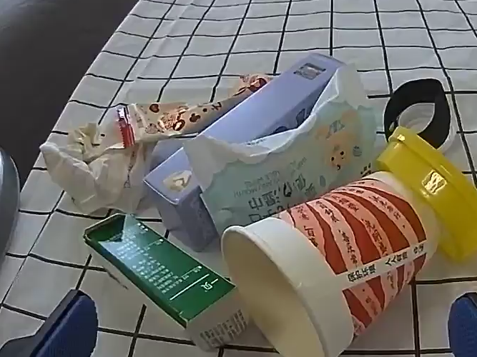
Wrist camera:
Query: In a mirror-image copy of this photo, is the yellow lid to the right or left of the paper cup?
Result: left
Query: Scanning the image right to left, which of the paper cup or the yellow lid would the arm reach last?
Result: the paper cup
